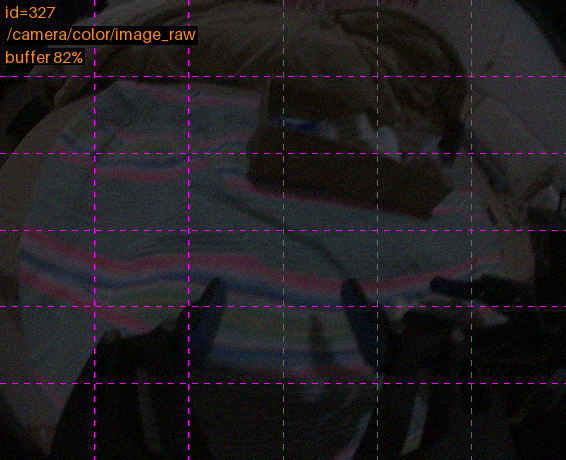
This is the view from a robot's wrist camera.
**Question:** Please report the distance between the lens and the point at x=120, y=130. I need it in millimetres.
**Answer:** About 211 mm

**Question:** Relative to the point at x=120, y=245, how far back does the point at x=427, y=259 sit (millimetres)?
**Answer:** About 65 mm

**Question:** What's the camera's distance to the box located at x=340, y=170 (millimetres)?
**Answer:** About 199 mm

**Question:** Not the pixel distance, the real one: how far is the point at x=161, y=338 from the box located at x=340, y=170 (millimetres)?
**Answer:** About 194 mm

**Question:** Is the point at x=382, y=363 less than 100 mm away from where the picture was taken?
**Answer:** Yes

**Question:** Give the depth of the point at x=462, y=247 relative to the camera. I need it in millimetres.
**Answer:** About 243 mm

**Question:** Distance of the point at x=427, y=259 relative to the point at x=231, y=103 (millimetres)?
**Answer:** About 332 mm

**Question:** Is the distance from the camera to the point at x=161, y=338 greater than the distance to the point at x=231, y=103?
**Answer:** No

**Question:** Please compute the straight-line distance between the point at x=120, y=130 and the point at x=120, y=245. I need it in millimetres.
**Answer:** About 177 mm

